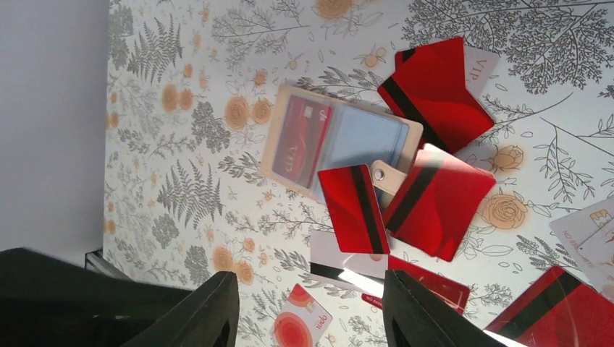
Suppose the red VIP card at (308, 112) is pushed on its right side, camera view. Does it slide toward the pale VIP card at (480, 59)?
No.
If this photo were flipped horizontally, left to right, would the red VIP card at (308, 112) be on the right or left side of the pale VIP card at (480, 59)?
Right.
